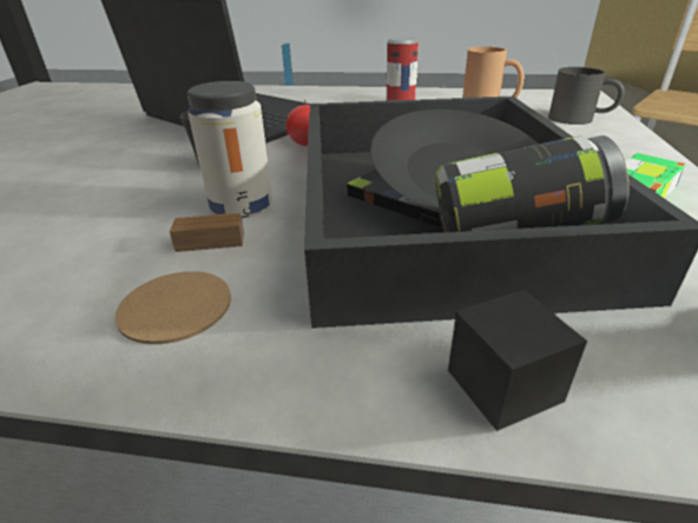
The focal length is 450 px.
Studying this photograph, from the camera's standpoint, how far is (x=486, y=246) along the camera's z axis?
330 mm

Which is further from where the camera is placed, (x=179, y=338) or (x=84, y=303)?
(x=84, y=303)

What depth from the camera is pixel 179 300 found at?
0.391 metres

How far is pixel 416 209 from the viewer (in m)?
0.498

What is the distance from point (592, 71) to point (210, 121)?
68.4cm

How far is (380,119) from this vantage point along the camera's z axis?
660mm

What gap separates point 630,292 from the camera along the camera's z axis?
1.192ft

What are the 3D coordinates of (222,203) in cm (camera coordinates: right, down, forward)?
(-14.2, -6.5, 50.7)

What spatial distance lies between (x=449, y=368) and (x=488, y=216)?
0.414 ft

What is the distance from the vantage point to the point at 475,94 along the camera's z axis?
2.645ft

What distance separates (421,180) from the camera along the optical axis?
1.664 feet

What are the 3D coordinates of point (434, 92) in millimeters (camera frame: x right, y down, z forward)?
(189, -374, 998)

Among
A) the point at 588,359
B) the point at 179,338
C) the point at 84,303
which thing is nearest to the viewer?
the point at 588,359

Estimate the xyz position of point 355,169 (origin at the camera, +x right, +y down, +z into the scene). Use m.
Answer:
(0.009, -0.130, 0.632)

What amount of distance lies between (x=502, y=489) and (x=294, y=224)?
0.339 m

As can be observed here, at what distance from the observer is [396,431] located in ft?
0.923

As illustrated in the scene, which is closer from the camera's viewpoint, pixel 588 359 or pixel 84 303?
pixel 588 359

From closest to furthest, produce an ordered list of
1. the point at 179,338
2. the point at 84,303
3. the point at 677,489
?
the point at 677,489, the point at 179,338, the point at 84,303

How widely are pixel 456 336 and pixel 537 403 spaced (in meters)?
0.063

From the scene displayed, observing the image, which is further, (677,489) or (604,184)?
(604,184)

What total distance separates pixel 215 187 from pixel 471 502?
86.3 cm

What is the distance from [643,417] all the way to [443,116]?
16.16 inches

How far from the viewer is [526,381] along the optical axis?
26.2cm
